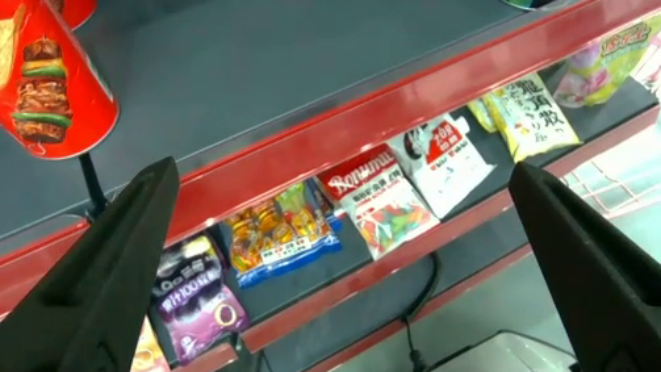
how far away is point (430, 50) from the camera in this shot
32 centimetres
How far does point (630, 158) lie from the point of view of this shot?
129 centimetres
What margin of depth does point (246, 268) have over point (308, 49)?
31 centimetres
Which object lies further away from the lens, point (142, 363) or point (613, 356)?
Point (142, 363)
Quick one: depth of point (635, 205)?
122 centimetres
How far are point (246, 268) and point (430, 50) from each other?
43 centimetres
